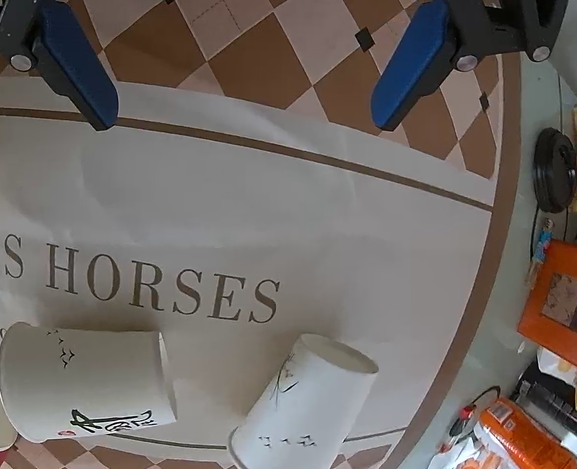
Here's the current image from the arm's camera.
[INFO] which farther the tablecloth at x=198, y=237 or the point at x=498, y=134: The point at x=498, y=134.
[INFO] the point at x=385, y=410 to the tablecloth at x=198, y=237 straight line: 9.0 inches.
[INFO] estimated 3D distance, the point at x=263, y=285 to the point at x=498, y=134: 9.1 inches.
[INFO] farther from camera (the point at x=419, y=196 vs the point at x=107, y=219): The point at x=419, y=196.
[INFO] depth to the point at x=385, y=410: 9.6 inches.
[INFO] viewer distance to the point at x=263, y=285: 7.1 inches.
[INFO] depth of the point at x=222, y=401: 7.6 inches.
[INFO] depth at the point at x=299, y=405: 5.9 inches.
